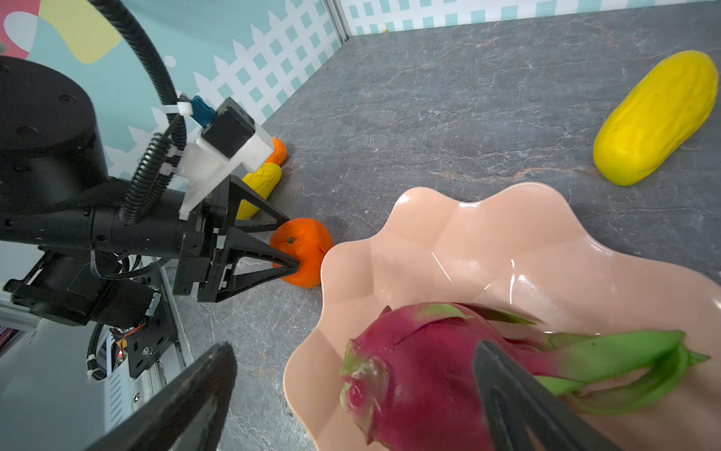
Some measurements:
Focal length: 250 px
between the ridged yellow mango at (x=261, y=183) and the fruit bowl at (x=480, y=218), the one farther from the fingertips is the ridged yellow mango.
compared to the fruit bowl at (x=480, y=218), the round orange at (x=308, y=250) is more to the left in this shot.
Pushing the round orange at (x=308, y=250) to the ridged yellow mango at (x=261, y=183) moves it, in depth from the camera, farther
